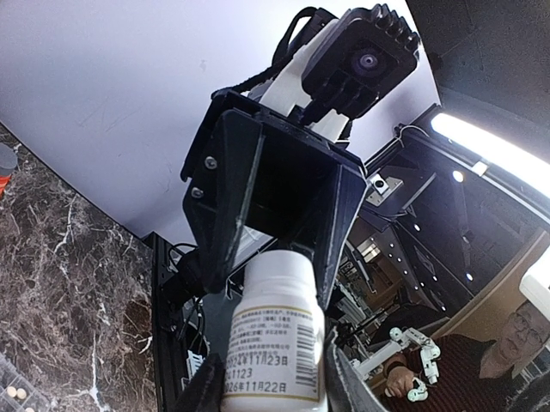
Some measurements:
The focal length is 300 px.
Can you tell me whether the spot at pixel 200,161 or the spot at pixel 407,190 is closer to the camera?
the spot at pixel 200,161

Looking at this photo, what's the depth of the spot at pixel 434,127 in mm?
662 millimetres

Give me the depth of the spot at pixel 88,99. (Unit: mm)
538 millimetres

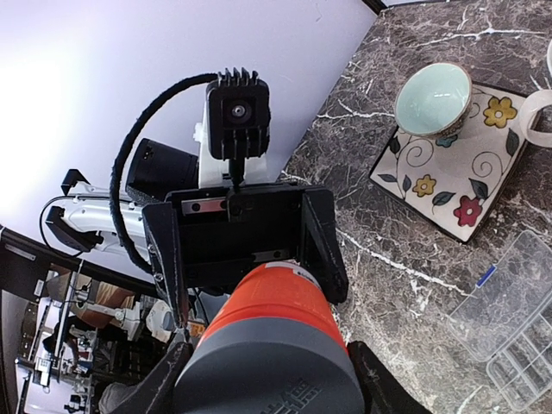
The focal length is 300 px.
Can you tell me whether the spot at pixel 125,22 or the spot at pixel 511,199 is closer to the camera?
the spot at pixel 511,199

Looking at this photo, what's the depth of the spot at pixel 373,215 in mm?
435 millimetres

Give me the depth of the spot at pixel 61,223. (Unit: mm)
350 millimetres

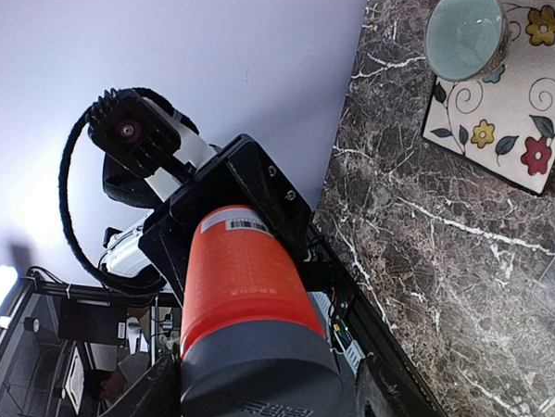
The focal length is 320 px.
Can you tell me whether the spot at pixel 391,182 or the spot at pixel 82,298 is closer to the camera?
the spot at pixel 391,182

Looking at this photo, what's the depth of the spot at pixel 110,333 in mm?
849 millimetres

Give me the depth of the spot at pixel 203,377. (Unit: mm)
75 millimetres

